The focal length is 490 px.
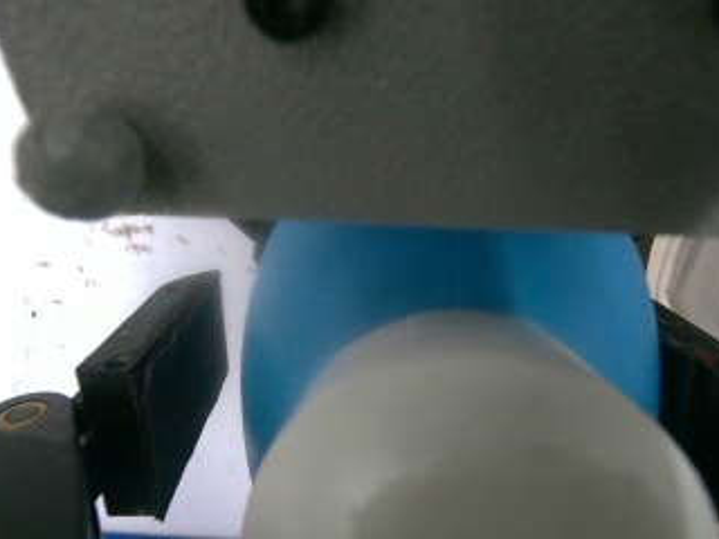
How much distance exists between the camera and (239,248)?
28.6 centimetres

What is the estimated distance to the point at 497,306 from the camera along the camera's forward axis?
0.072 m

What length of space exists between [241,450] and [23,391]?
0.140m

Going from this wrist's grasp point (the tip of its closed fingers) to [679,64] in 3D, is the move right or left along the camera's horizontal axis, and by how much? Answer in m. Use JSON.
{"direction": "right", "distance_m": 0.024}

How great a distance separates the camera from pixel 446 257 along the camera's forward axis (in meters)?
0.073

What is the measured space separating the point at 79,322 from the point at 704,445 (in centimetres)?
30.8

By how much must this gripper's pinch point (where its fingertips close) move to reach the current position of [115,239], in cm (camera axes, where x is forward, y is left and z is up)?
(16.9, 15.0, 2.5)

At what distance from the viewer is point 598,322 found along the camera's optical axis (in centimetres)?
7.8

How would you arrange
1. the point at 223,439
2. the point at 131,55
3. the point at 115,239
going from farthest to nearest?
the point at 223,439, the point at 115,239, the point at 131,55

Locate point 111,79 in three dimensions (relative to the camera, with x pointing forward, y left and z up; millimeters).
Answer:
(40, 21, 16)

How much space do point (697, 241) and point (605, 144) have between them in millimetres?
388

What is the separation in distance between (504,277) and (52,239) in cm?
29.1

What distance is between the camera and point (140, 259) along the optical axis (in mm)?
285

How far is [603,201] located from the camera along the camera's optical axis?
0.054 metres

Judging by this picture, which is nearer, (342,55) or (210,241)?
(342,55)

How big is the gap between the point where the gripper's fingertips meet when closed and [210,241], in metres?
0.197

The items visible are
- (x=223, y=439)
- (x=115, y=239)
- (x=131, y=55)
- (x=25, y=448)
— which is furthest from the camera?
(x=223, y=439)

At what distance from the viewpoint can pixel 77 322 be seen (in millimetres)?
289

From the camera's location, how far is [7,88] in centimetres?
26.7

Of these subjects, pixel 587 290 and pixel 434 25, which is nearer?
pixel 434 25

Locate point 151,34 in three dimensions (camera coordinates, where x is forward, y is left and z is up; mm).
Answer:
(38, 17, 19)

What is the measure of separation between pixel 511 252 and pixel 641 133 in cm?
2.7

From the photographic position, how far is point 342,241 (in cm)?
7.7

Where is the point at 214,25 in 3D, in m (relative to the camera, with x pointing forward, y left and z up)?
(0.046, 0.014, 0.023)

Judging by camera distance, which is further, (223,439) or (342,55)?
(223,439)

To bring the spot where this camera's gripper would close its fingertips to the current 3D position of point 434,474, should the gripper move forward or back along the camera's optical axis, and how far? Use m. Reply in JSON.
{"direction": "back", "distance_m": 0.065}

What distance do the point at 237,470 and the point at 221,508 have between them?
29mm
